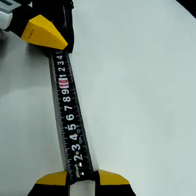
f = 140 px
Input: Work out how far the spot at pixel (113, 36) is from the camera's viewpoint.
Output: approximately 0.197m
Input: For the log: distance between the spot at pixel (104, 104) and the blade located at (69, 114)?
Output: approximately 0.044m
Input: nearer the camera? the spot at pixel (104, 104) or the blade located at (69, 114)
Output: the blade located at (69, 114)
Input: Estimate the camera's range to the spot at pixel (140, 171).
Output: approximately 0.128m
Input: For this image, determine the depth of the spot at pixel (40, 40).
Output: approximately 0.125m
